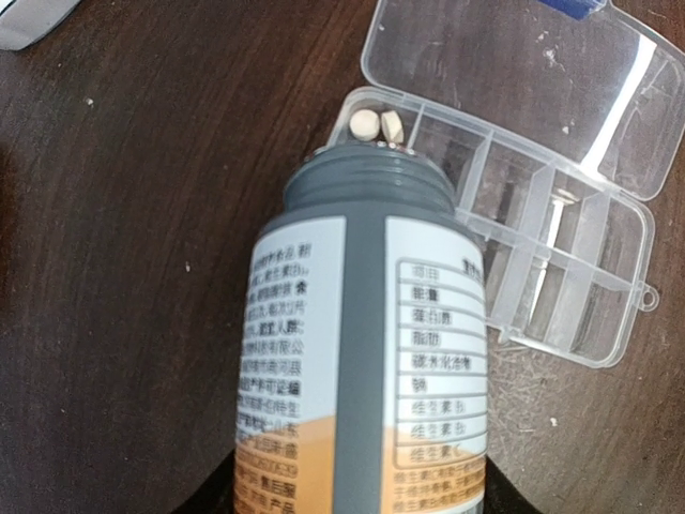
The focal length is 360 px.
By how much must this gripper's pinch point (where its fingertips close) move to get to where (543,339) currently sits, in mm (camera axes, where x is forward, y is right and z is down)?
(31, 73, -25)

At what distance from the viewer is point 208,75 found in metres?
0.14

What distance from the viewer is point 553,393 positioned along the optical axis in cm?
12.4

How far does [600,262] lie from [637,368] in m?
0.05

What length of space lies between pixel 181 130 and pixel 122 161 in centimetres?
3.4

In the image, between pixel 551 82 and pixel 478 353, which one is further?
pixel 551 82

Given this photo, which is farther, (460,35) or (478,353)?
(460,35)

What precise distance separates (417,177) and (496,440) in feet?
0.36

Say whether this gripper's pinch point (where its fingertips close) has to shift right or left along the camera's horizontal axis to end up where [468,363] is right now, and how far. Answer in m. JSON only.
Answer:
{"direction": "right", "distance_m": 0.019}

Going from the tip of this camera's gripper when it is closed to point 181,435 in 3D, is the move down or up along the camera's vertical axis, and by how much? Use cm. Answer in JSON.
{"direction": "down", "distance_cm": 1.9}

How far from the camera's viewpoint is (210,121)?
0.447ft

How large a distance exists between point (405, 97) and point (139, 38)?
0.474ft

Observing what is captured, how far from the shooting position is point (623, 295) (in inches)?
4.80

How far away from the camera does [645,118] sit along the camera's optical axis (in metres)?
0.12

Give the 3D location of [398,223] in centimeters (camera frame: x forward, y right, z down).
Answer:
(6.0, 0.8, -0.7)

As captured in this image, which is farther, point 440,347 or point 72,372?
point 72,372

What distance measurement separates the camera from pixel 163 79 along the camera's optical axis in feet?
0.46

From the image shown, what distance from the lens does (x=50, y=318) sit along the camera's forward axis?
0.14m

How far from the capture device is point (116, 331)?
136 millimetres

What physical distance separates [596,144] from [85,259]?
238mm

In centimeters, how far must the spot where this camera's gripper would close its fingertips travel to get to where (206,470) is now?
8.3

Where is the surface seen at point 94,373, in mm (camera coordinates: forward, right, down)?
(136, -122, 50)

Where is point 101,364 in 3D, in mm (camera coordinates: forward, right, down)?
(136, -117, 45)

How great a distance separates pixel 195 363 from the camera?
0.13 metres

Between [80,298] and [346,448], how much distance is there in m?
0.16
